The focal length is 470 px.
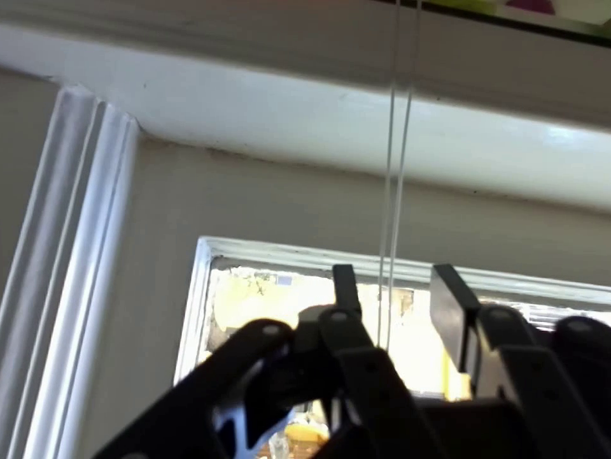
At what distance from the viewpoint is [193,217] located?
24.8cm

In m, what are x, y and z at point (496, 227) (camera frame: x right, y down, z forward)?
(0.115, -0.001, 0.279)

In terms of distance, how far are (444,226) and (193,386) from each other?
0.681ft

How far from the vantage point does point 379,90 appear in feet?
0.639

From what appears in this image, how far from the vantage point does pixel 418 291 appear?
29.3cm

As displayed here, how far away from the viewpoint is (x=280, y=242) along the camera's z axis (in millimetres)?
253

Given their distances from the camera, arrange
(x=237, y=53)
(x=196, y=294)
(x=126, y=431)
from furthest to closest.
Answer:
(x=196, y=294), (x=237, y=53), (x=126, y=431)

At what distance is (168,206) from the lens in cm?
24.7

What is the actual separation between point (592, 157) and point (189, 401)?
0.225 meters

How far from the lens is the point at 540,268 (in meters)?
0.278

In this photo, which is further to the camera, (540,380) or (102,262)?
(102,262)

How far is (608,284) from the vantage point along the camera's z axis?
28.5 centimetres

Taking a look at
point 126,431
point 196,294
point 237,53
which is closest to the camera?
point 126,431

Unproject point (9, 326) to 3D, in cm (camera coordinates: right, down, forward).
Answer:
(-12.1, 3.9, 19.2)

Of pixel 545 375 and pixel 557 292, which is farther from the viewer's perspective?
pixel 557 292

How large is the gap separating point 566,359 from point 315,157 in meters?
0.169

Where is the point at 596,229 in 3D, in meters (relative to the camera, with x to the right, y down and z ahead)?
(0.183, 0.000, 0.292)

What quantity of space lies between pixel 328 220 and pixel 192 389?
172 millimetres

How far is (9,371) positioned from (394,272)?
19.4cm

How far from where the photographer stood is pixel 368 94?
19.6cm

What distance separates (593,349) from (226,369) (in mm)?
87

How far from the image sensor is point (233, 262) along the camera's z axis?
0.265 m

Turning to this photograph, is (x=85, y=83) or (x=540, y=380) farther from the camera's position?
(x=85, y=83)
